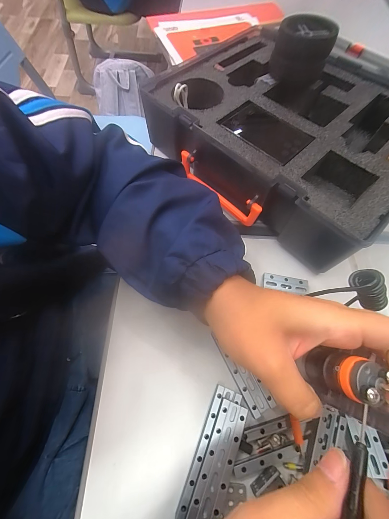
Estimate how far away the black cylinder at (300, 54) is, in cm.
27.4
